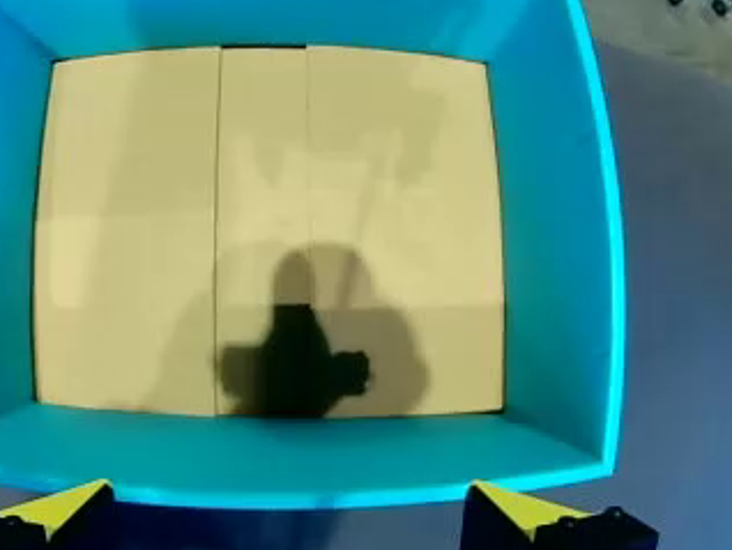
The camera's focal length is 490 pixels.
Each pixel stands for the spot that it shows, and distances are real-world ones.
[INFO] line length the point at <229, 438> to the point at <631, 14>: 178.9 cm.
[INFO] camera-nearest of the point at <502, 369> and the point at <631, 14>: The point at <502, 369>.
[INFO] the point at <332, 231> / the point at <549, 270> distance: 15.0 cm.
